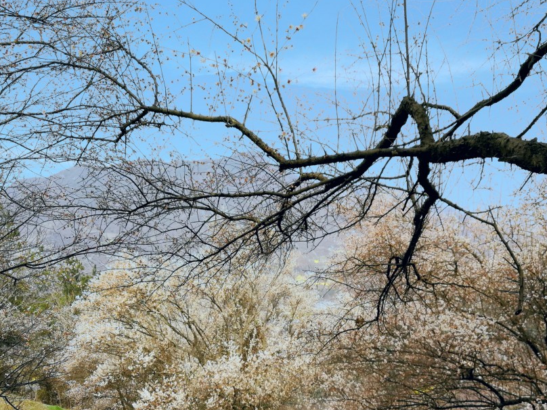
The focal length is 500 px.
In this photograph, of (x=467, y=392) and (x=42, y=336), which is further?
(x=42, y=336)

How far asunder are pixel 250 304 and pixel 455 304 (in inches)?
324

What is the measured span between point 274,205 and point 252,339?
10.5 metres

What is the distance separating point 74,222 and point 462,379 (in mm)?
4299

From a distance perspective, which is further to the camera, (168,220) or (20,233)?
(20,233)

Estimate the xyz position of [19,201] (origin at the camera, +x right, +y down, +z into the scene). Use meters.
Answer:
(-2.12, -0.03, 4.17)

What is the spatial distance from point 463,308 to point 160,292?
842cm

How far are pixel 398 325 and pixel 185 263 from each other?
5471 mm

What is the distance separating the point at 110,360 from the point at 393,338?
933 centimetres

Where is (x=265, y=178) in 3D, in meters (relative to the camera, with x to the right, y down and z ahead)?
(-0.06, -0.17, 3.33)

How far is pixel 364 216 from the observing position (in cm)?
345

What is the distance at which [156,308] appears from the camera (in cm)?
1209

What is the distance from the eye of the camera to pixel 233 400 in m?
10.7

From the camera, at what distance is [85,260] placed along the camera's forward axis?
377cm

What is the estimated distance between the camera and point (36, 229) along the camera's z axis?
3.88 meters

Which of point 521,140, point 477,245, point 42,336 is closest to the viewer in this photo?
point 521,140

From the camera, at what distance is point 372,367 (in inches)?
277

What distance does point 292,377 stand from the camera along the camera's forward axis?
10.8 meters

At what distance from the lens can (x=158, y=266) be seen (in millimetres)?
3279

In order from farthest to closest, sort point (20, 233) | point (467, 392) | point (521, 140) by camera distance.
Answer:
1. point (467, 392)
2. point (20, 233)
3. point (521, 140)

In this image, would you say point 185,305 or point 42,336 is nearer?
point 185,305

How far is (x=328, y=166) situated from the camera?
323cm

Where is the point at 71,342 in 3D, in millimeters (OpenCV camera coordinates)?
(-5986, 4065, 14659)
